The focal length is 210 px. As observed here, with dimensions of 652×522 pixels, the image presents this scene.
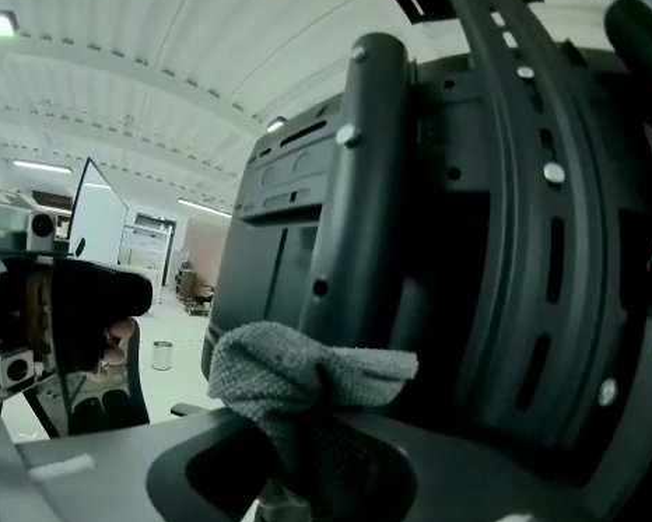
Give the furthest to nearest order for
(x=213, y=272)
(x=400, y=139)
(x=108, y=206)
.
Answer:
(x=213, y=272) > (x=108, y=206) > (x=400, y=139)

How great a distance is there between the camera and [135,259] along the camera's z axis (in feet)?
10.514

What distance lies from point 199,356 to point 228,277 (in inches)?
108.06

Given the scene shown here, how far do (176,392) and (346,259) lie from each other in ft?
7.710

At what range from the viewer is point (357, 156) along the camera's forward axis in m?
0.119

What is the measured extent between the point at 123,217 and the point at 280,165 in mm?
2124

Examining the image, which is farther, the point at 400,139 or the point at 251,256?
the point at 251,256

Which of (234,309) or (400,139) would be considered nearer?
(400,139)

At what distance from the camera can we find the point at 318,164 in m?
0.219

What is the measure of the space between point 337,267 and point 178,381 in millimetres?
2531

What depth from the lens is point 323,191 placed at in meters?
0.203

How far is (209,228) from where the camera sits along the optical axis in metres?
5.090

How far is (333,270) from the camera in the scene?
4.38 inches

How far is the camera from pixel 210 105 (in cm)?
164.0

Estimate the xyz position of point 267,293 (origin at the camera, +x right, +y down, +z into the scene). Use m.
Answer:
(-0.105, 0.058, 0.368)

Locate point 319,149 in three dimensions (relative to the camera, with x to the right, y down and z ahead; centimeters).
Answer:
(-0.4, -12.4, 22.6)

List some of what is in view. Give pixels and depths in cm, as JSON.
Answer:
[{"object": "grey cloth", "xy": [293, 372], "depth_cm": 7.4}]

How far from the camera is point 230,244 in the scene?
1.705 ft
